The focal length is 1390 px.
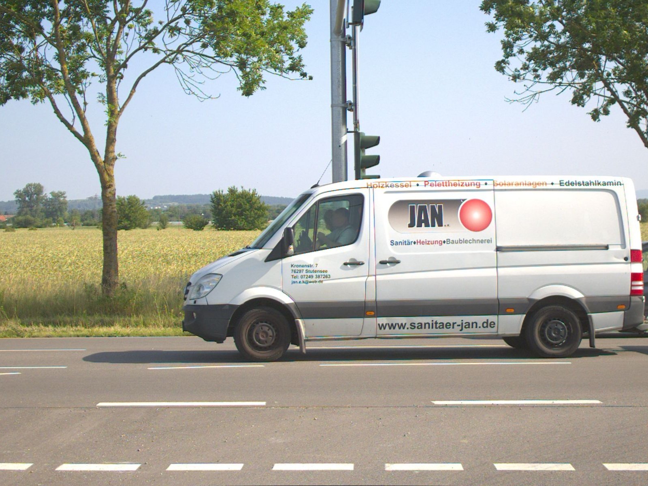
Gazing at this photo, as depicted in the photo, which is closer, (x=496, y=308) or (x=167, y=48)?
(x=496, y=308)

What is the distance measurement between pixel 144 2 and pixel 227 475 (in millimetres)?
27539

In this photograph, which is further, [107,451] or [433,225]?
[433,225]

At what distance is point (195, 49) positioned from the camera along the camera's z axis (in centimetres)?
3355

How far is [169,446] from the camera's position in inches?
389

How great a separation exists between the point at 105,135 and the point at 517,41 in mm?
10668

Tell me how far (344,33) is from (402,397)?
12452mm

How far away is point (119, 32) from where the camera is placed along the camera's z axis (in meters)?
32.7

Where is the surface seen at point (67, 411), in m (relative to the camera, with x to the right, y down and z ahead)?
(-2.22, 1.45, 12.06)

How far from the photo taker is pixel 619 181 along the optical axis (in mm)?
17480

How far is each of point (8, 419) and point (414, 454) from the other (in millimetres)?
3716

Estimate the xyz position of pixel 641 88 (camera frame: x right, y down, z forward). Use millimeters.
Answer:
(7701, -3706, 33584)

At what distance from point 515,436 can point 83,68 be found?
88.9ft

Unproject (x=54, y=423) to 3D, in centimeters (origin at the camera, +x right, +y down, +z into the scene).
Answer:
(-215, 143, 1108)

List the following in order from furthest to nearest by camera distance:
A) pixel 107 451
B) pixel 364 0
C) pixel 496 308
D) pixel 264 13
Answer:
pixel 264 13 > pixel 364 0 > pixel 496 308 > pixel 107 451

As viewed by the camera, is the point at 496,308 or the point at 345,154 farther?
the point at 345,154

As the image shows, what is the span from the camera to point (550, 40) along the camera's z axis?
3204 cm

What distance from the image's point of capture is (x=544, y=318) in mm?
17250

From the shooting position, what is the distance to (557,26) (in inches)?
1238

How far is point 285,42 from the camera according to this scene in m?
34.3

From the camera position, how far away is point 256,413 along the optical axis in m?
11.9

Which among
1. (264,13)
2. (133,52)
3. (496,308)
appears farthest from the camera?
(133,52)

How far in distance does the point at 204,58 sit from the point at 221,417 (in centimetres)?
2175
